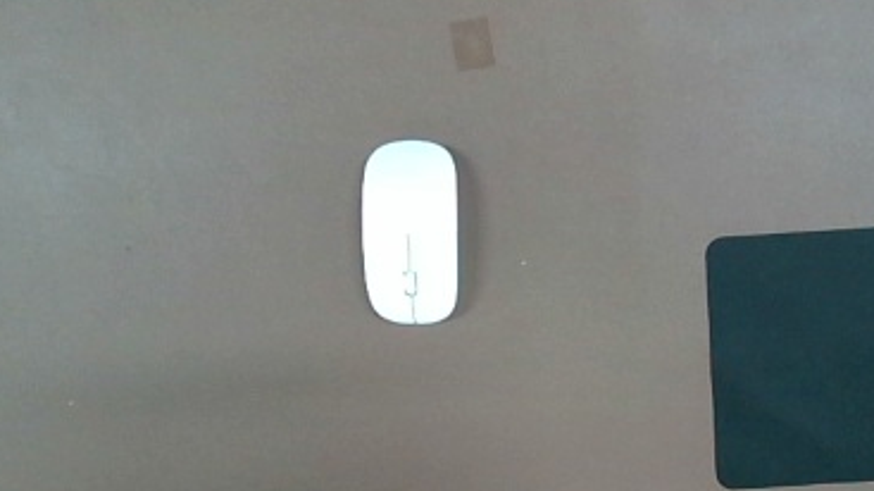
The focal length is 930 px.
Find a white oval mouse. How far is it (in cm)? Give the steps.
Location: (408, 213)
Edges: (409, 141), (409, 322)
Size in pixels = 322 - 141 = 181 px
True size ~ 11.1 cm
Depth = focal length * true size / size in pixels = 930 * 11.1 / 181 = 57.0 cm
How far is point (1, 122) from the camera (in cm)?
57.1
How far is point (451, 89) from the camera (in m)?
0.564
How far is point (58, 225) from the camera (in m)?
0.580
